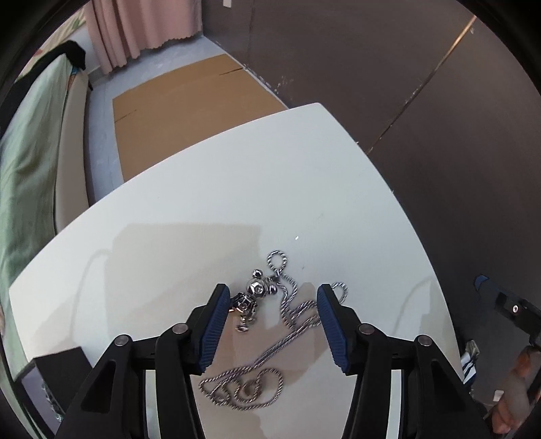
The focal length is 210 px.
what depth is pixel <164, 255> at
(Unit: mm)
127 millimetres, roughly.
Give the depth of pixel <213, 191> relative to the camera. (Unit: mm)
The camera is 141 millimetres from pixel <213, 191>.
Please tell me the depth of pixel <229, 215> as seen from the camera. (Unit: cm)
Maybe 13.9 centimetres.
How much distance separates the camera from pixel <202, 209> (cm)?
The camera is 13.7 centimetres from pixel <202, 209>.
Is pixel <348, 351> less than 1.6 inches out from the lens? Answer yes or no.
no
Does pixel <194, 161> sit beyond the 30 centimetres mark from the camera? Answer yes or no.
no
